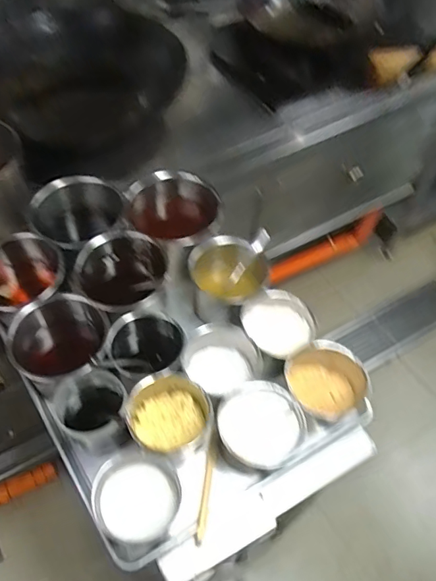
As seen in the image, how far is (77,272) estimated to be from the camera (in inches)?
30.81

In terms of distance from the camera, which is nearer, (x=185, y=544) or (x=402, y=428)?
(x=185, y=544)

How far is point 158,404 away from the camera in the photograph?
0.729 meters

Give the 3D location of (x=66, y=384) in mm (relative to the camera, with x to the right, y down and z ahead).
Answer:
(-220, 139, 673)

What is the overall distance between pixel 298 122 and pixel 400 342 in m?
0.922

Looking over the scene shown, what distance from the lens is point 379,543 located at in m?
1.409

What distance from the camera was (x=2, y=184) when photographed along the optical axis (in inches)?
34.15

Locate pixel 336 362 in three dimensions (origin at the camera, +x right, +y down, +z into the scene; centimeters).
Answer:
(18.3, 11.7, 75.9)

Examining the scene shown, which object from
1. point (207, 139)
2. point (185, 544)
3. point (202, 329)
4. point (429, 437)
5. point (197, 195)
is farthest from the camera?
point (429, 437)

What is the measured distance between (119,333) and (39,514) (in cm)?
92.1

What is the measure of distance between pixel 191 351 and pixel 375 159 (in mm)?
988

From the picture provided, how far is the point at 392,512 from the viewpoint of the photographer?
146.4 cm

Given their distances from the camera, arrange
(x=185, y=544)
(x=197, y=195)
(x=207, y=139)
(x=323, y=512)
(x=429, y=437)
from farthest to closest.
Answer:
1. (x=429, y=437)
2. (x=323, y=512)
3. (x=207, y=139)
4. (x=197, y=195)
5. (x=185, y=544)

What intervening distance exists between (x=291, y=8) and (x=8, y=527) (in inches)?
68.14

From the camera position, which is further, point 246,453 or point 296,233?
point 296,233

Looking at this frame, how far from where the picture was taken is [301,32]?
1468 millimetres

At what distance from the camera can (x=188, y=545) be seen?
2.127 ft

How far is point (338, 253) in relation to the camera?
195.1cm

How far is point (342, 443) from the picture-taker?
2.416 ft

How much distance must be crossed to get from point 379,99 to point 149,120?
0.636m

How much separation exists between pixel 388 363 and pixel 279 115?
37.70 inches

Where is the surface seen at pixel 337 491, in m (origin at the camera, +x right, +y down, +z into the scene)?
(0.379, 0.645, 1.497)

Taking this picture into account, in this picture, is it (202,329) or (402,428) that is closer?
(202,329)
